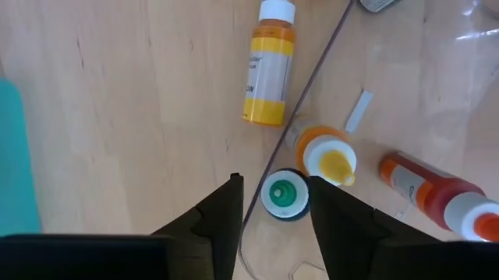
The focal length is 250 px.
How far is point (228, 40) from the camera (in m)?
0.221
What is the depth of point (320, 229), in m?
0.091
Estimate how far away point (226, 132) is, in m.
0.238
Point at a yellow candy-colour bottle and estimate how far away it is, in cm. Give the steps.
Position in the image: (273, 41)
Edge pixels: (250, 59), (291, 64)
Span in pixels = √((291 − 250)² + (64 − 59)²) = 41 px
Physical span ≈ 3.2 cm
Depth = focal length × physical span ÷ span in pixels = 250 × 3.2 ÷ 41 = 19.5 cm
